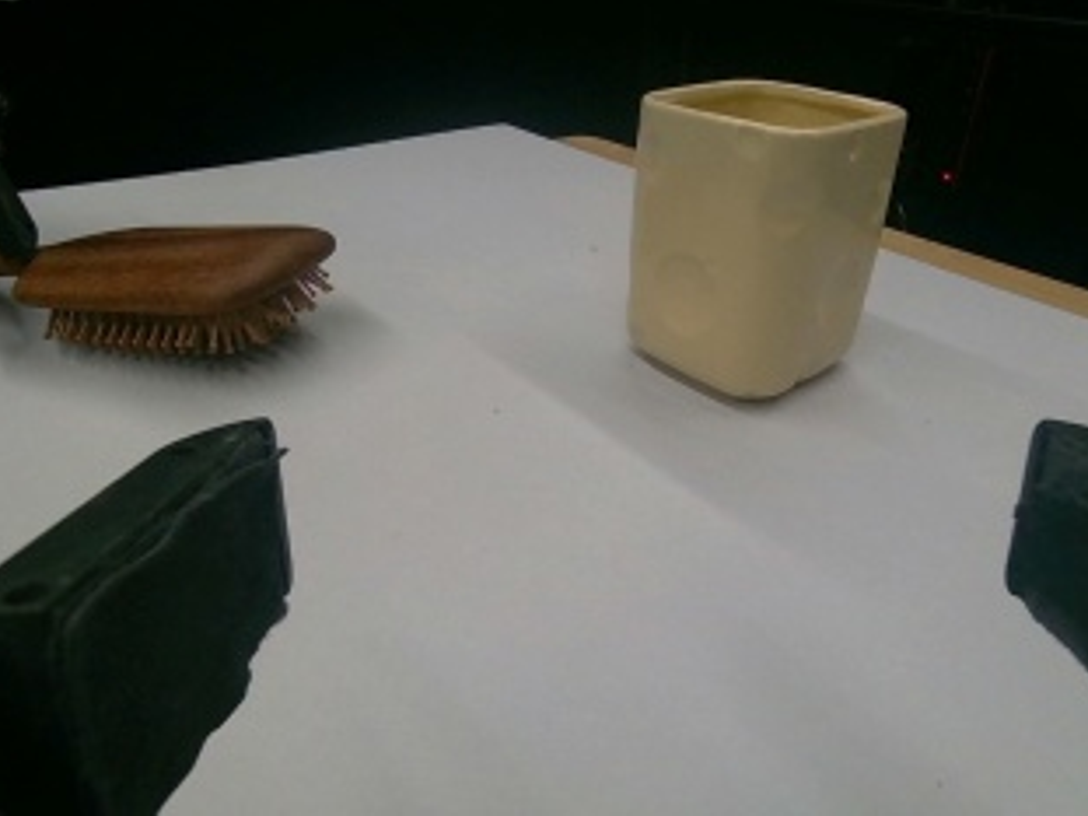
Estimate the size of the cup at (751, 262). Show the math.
Actual span: about 13.9 cm
Endpoints: (732, 397), (777, 82)
Span in pixels = sqrt((777 - 732)^2 + (397 - 82)^2) = 318 px
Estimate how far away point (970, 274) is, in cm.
48.1
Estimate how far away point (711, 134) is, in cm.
26.5
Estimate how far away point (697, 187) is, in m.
0.277
